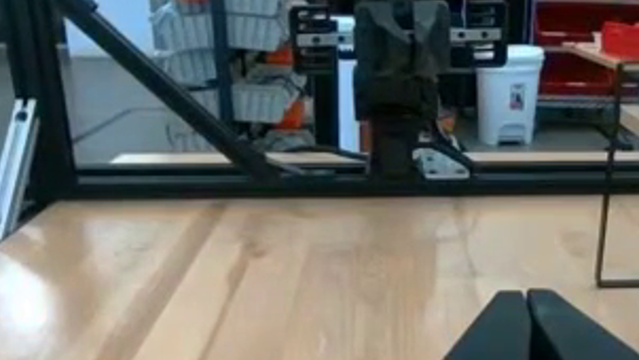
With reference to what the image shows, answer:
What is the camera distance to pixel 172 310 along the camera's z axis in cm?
52.1

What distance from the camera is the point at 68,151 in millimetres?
766

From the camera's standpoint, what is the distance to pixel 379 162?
745mm

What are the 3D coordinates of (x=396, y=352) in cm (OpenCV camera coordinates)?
(5.1, 11.3, 44.2)

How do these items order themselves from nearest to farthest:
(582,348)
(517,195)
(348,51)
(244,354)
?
(582,348) → (244,354) → (348,51) → (517,195)

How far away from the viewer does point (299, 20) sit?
0.586m

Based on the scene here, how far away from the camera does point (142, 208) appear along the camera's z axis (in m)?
0.746

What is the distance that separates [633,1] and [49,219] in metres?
3.925

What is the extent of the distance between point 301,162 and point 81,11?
0.272 m

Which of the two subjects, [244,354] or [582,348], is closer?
[582,348]

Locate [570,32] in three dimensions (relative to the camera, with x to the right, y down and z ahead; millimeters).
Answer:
(1528, -904, 3991)

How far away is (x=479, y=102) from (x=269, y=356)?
3498 mm

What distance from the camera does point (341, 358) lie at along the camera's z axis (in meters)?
0.442

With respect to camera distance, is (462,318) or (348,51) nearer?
(462,318)

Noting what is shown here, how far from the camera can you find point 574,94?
3899 mm

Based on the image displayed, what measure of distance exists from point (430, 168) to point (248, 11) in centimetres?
205.0

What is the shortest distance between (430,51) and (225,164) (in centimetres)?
33.1

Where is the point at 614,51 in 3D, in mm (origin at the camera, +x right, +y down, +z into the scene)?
(1083, -476, 2374)

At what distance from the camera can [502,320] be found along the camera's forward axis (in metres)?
0.087

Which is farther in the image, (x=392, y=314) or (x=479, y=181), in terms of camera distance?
(x=479, y=181)

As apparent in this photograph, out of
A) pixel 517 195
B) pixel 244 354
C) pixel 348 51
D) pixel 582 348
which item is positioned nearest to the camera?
pixel 582 348

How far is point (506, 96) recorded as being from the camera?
369.0 cm

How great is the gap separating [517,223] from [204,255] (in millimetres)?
294
